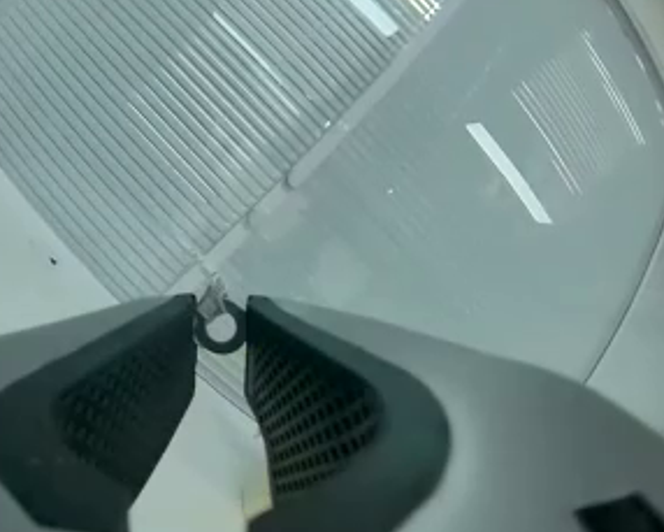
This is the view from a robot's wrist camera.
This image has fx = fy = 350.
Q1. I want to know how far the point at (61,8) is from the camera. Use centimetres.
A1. 38.6

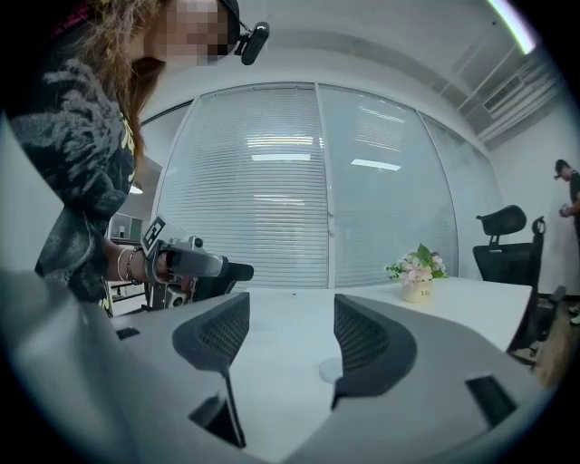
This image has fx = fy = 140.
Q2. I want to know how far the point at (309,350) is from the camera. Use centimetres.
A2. 21.6

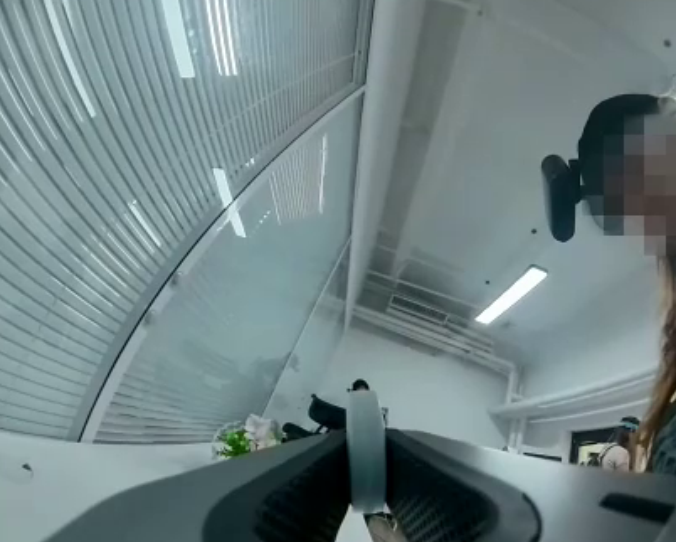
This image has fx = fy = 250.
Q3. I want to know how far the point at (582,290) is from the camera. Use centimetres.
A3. 224.8

